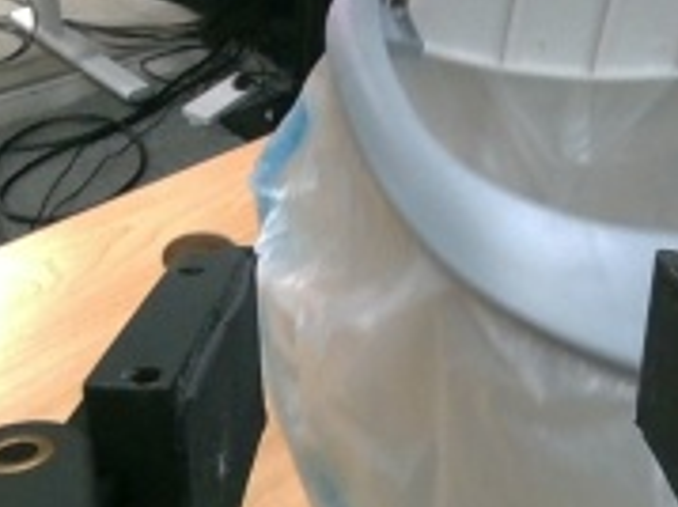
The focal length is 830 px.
1. Out of point column 664, row 251 and the bag liner at column 490, row 440, which is closer in?
A. point column 664, row 251
B. the bag liner at column 490, row 440
A.
2. Give the 3D distance separating point column 202, row 421 and the bag liner at column 490, row 440.
A. 9.1 cm
B. 14.5 cm
A.
3. Checking: how far is point column 96, row 66 from my camera right now?
A. 767.6 cm
B. 199.3 cm
C. 391.1 cm
B.
4. Camera-to-point column 554, row 319 range?
A. 14.7 cm
B. 31.8 cm
A.
